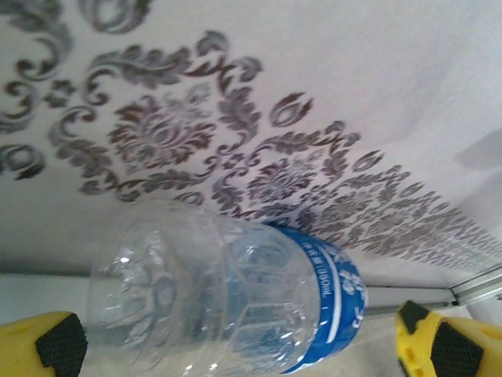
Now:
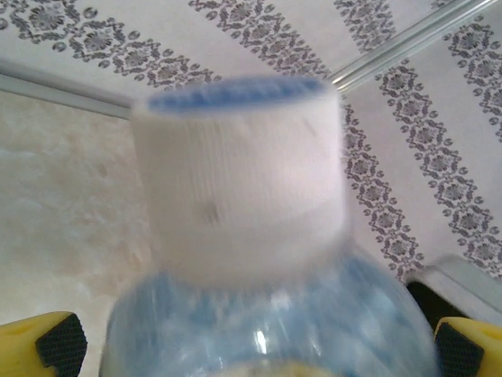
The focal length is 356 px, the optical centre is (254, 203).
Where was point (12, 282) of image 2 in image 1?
out of view
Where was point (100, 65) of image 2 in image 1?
[395, 255]
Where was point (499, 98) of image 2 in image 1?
out of view
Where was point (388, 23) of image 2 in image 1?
out of view
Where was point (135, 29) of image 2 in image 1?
[467, 214]
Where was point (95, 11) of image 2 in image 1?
[446, 205]
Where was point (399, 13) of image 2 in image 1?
out of view
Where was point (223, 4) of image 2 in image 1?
out of view
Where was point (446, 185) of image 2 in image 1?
out of view
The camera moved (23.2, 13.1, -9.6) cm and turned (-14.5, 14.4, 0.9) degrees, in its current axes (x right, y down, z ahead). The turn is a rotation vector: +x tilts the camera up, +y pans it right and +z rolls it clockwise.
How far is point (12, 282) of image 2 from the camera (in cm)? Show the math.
Same point in image 1: out of view, so can't triangulate
Depth by eye ≈ 28.4 cm
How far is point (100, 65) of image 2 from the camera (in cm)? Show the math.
Same point in image 1: (395, 255)
Lens distortion: small
Corrected for the turn = (395, 255) rotated by (14.5, -14.4, -0.9) degrees = (298, 162)
Shift in x = 298 - 100 = 198 px
Pixels from centre = 298 - 254 = 44 px
Depth = (focal length * move right - pixels from centre * move ahead) / shift = (356 * 23.2 - 44 * (-9.6)) / 198 = (8259.2 - (-422.4)) / 198 = 8681.6 / 198 = 43.8 cm
